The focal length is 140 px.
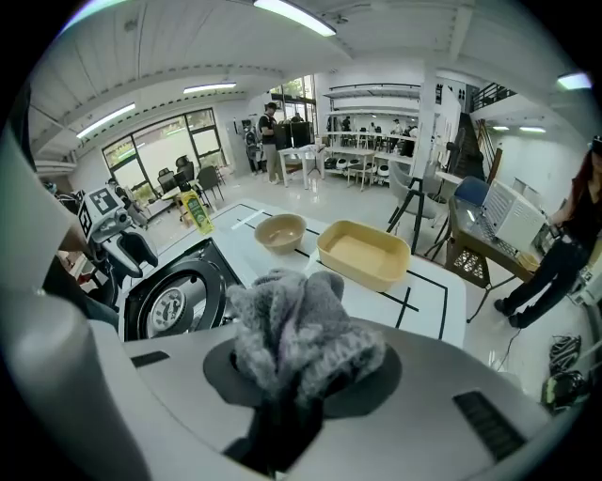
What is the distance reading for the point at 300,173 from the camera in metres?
3.712

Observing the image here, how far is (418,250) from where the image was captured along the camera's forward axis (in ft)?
4.368

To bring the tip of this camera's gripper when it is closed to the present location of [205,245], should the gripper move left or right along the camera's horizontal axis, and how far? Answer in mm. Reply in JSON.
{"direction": "left", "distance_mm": 185}

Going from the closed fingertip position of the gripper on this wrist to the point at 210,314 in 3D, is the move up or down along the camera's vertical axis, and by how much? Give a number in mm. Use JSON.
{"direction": "down", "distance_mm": 31}

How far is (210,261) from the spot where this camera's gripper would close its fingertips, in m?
0.181

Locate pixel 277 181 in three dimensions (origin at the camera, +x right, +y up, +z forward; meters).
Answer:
(-0.614, 1.464, 3.245)

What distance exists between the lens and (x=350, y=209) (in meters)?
2.101

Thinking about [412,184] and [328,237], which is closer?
[328,237]

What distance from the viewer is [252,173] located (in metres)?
4.206

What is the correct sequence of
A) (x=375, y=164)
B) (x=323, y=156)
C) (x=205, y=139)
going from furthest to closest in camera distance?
(x=205, y=139)
(x=323, y=156)
(x=375, y=164)

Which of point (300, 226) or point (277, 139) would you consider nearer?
point (300, 226)

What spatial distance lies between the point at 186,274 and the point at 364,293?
307mm

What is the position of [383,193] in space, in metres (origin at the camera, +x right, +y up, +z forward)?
(1.510, 0.913, 2.397)

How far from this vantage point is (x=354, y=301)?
0.222 meters

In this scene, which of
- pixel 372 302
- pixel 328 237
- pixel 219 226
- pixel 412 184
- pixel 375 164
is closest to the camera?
pixel 372 302

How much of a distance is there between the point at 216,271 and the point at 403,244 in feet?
1.079

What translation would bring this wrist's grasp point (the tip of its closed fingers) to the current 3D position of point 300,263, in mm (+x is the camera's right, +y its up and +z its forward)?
(1, 8, 191)

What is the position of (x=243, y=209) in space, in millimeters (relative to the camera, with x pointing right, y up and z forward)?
(-234, 126, 520)

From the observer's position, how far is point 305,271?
11.04 inches

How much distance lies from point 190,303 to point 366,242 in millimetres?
347

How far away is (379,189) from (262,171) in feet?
11.857

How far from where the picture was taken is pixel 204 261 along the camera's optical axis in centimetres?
20.6

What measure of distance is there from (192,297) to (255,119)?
5833 millimetres

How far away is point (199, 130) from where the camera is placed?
3.116 meters

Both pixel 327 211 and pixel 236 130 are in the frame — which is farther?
pixel 236 130

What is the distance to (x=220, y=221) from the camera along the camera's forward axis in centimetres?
48.2

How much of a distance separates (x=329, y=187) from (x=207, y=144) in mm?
4212
